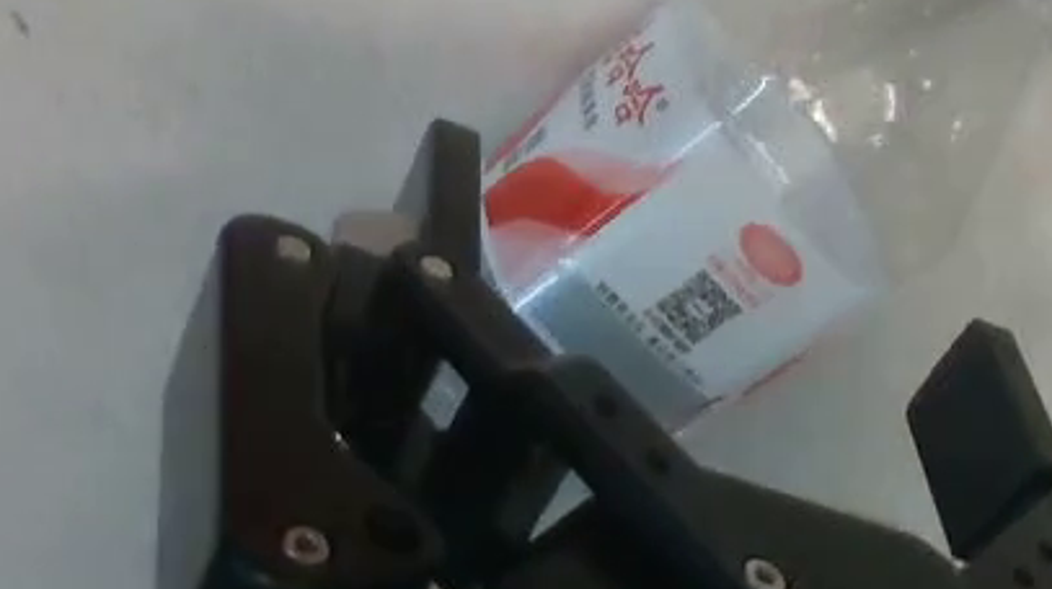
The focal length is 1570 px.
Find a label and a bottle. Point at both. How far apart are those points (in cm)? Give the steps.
Label: at (714, 233), depth ≈ 26.6 cm
Bottle: at (779, 153), depth ≈ 26.0 cm
Gap in the image plane ≈ 1.6 cm
Depth gap = 26.6 - 26.0 = 0.6 cm
Straight-line distance = √(gap in the image plane² + depth gap²) = √(1.6² + 0.6²) = 1.7 cm
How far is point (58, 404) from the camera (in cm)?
37.1
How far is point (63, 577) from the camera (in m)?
0.41
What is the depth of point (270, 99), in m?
0.32
